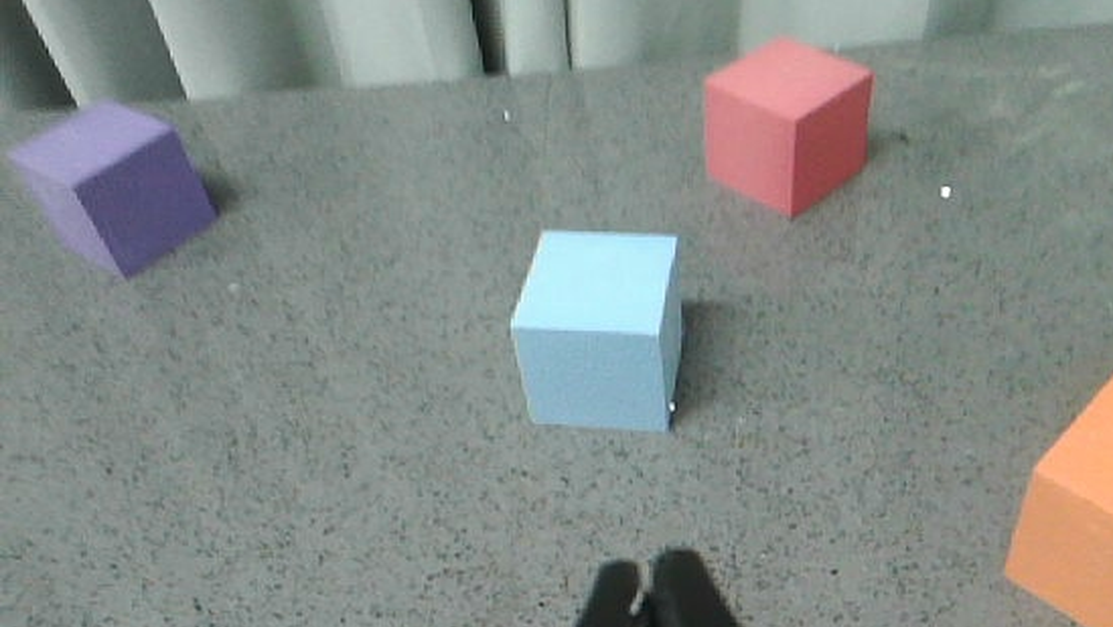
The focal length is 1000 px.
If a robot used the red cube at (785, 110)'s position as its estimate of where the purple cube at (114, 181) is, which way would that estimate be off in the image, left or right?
Right
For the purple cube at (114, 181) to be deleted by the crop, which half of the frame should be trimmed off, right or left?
Left
